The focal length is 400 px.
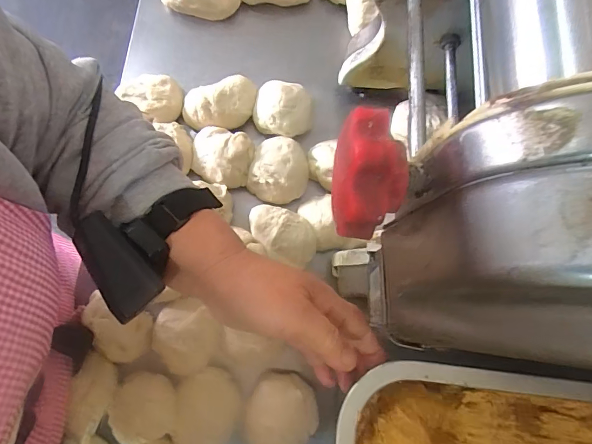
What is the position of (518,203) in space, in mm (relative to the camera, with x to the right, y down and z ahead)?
(57, -5, 108)

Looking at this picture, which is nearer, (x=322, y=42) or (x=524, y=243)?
(x=524, y=243)

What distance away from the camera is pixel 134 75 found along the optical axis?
0.467 m

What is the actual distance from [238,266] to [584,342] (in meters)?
0.180

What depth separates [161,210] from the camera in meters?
0.274

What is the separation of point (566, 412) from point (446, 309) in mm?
262

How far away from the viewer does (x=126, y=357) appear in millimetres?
387

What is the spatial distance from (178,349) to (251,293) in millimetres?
173

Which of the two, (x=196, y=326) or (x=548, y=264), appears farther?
(x=196, y=326)

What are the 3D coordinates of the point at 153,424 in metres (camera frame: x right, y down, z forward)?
(-0.130, 0.181, 0.362)

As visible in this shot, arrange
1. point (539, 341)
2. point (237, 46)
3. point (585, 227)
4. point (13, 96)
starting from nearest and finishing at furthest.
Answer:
point (585, 227), point (539, 341), point (13, 96), point (237, 46)

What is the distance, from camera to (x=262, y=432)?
37.5 centimetres

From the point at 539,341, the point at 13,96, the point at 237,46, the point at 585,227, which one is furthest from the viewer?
the point at 237,46

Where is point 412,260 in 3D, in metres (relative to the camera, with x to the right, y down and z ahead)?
(0.046, 0.015, 0.168)

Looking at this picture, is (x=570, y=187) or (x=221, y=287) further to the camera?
(x=221, y=287)

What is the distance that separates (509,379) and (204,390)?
0.819ft

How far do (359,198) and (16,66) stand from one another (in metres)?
0.209

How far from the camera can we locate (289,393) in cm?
38.5

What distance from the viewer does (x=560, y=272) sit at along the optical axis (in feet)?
0.333

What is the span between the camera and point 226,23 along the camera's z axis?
0.497m

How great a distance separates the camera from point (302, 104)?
44.0 centimetres

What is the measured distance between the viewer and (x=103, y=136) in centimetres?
27.2

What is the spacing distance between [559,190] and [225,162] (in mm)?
357
